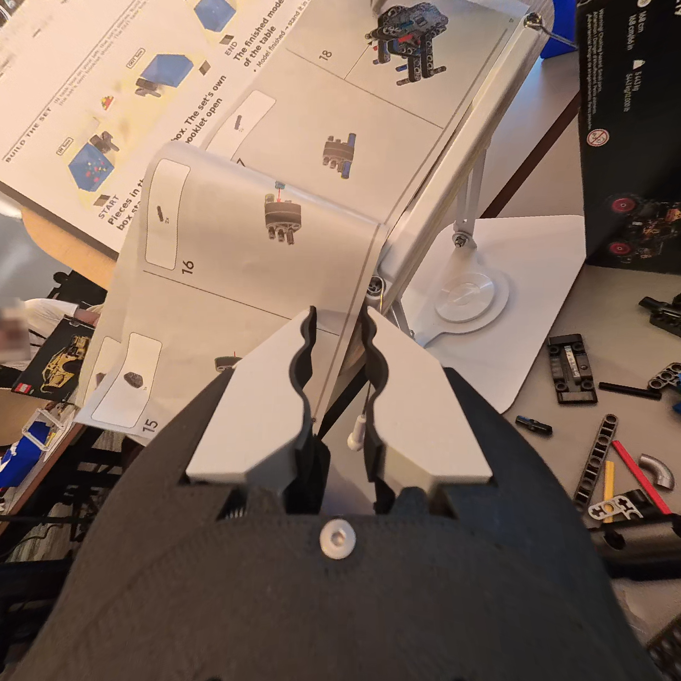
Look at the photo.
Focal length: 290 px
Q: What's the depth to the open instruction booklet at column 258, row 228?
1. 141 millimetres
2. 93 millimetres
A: 1
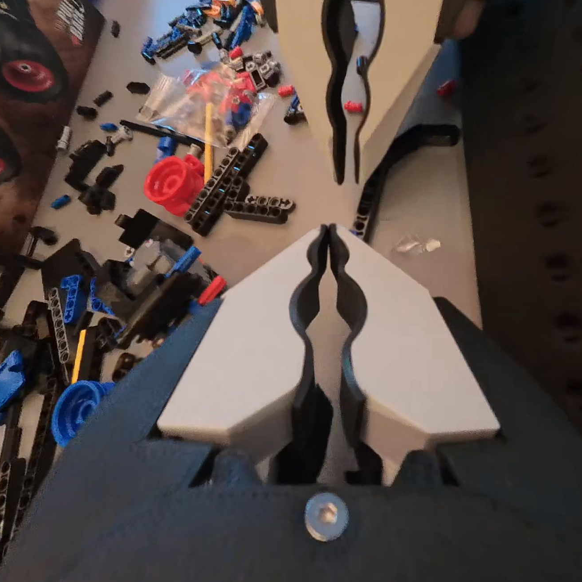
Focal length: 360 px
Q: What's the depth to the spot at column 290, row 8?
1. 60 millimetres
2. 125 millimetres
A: 2
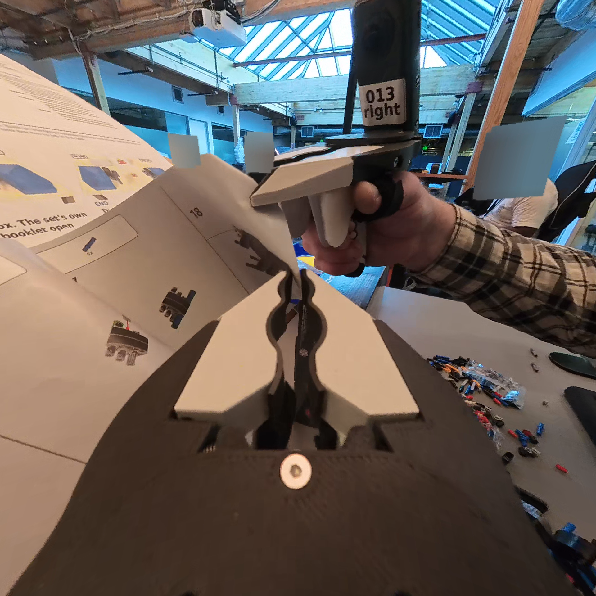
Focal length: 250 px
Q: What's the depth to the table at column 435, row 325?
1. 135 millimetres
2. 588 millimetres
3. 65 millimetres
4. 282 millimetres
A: 2
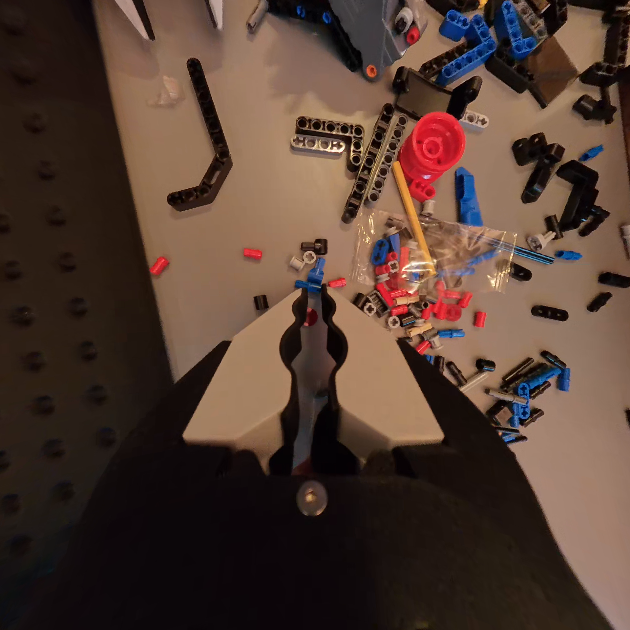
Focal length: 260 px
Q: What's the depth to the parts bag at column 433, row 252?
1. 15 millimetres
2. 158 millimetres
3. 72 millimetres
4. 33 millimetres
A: 2
